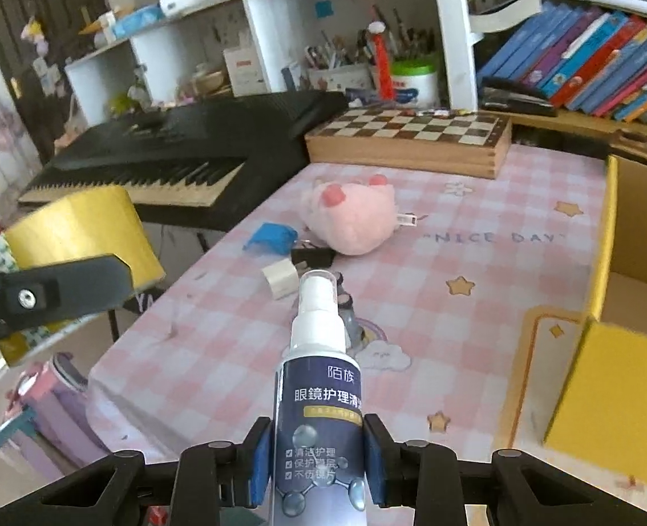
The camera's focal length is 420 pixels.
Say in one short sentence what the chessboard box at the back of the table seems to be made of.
It seems to be made of wood.

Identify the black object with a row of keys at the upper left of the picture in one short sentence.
It is an electronic keyboard.

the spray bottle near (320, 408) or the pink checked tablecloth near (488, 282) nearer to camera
Closer: the spray bottle

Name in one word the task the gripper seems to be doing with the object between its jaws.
Grasping

